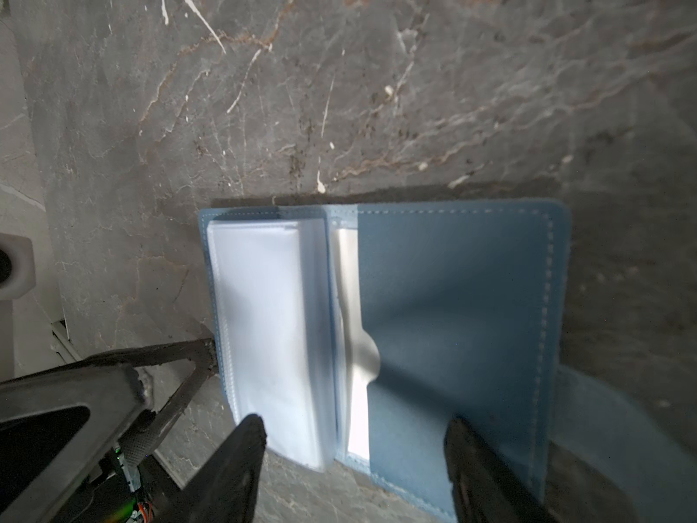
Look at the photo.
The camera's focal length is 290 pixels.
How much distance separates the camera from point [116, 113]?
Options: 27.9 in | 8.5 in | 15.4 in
8.5 in

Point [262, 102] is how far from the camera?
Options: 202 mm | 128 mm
128 mm

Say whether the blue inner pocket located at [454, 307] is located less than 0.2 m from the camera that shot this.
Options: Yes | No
Yes

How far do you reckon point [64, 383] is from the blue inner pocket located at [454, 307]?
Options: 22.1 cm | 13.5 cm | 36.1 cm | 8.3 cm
13.5 cm

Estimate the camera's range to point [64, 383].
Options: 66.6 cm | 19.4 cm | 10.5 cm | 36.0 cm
10.5 cm

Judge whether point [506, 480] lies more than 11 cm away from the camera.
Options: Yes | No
No

